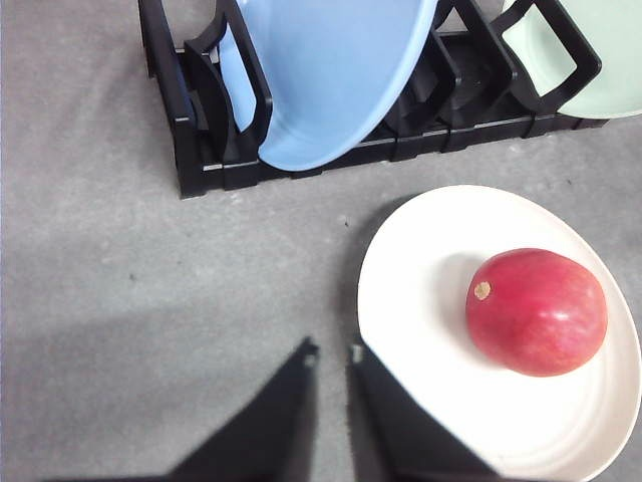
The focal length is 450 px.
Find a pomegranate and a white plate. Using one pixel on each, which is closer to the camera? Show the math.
Pomegranate: at (536, 305), depth ≈ 25.3 cm
White plate: at (563, 427), depth ≈ 29.8 cm
Comparison: 25.3 < 29.8
Closer: pomegranate
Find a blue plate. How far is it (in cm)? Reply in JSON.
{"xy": [337, 59], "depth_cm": 28.1}
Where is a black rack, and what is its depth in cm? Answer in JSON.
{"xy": [468, 94], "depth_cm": 40.4}
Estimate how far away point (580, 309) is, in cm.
25.0
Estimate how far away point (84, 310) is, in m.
0.265
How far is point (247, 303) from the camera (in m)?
0.290
